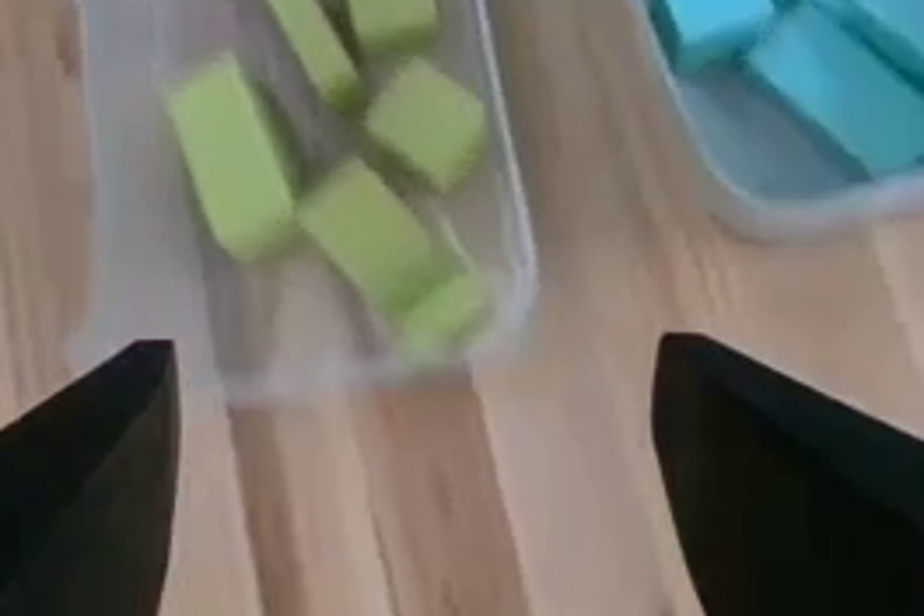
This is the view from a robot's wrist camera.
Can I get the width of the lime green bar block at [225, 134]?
3.5cm.

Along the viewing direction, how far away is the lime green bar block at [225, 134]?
39.2cm.

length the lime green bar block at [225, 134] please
6.8cm.

